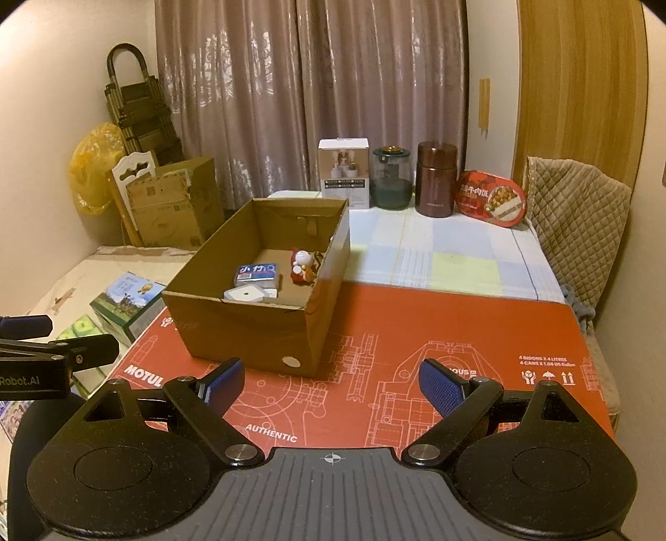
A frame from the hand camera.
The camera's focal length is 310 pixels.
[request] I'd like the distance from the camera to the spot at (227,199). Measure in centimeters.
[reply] Maybe 205.0 cm.
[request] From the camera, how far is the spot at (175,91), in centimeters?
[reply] Approximately 162.2 cm.
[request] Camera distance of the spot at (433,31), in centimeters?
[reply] Roughly 114.4 cm from the viewpoint.
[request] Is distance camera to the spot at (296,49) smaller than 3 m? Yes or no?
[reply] yes
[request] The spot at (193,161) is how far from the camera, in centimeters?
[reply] Depth: 136.3 cm.
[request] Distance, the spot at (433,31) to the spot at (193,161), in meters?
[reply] Around 1.425 m, point to point.
